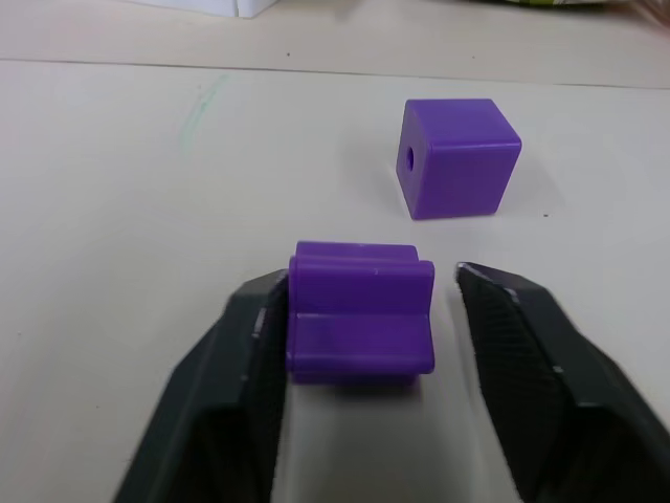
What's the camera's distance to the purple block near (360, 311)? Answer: 92 mm
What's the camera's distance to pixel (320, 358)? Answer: 86 mm
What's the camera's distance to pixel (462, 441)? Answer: 87 mm
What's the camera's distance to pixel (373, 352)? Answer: 87 mm
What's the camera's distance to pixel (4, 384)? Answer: 93 mm
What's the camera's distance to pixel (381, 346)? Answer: 88 mm
